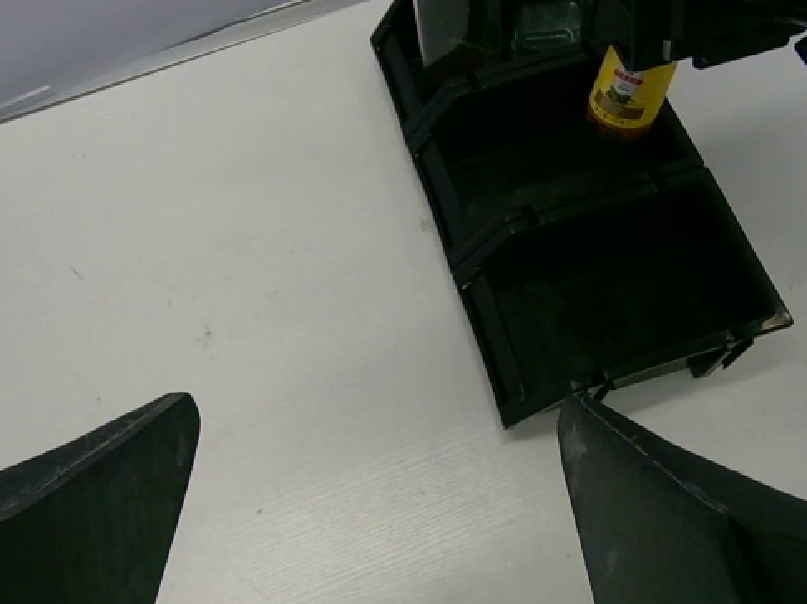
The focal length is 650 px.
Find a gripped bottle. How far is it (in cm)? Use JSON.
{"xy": [630, 93], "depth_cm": 39.2}
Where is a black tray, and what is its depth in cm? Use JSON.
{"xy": [606, 296], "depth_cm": 47.8}
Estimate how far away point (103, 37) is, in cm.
61.2
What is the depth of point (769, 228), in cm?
48.9
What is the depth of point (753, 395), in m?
0.442
